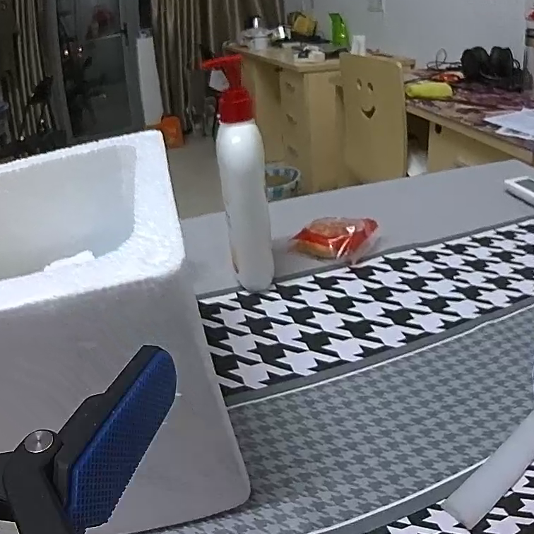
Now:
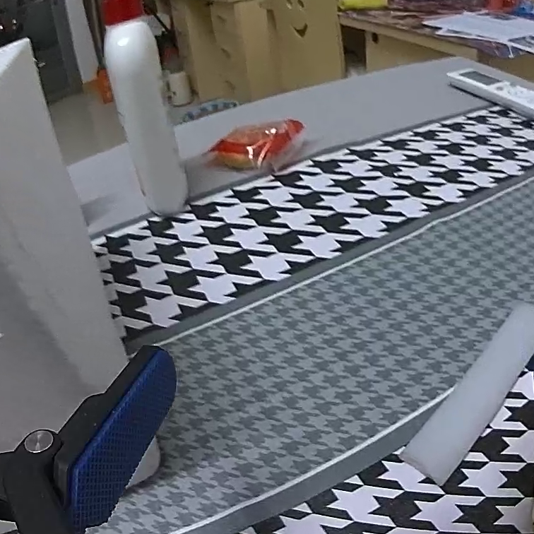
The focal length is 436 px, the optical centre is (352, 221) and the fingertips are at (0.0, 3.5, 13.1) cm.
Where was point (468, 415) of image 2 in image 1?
[496, 479]
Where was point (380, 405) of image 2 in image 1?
[429, 467]
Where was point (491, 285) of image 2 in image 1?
[525, 380]
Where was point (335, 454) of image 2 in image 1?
[392, 500]
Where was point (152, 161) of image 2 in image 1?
[249, 245]
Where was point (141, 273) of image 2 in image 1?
[233, 340]
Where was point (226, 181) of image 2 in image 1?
[308, 267]
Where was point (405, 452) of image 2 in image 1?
[445, 503]
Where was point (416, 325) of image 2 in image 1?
[462, 408]
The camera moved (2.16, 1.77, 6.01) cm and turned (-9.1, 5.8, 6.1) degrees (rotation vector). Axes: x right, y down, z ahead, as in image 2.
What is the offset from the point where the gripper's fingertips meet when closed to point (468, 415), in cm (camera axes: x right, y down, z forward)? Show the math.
Match in image 1: (496, 479)
Lens distortion: too large to triangulate
Estimated depth ≈ 17.1 cm
Right of the camera ≈ 5.0 cm
Down from the camera ≈ 8.4 cm
Offset = (right, down, depth) - fingertips = (5.0, 8.4, 17.1) - (0.0, 3.5, 13.1) = (5.0, 4.9, 4.0) cm
Between the fingers? no
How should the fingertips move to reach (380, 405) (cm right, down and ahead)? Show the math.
Match in image 1: (429, 467)
Lens distortion: too large to triangulate
Estimated depth ≈ 18.8 cm
Right of the camera ≈ 1.3 cm
Down from the camera ≈ 8.5 cm
Offset = (right, down, depth) - fingertips = (1.3, 8.5, 18.8) - (0.0, 3.5, 13.1) = (1.3, 5.0, 5.7) cm
Between the fingers? no
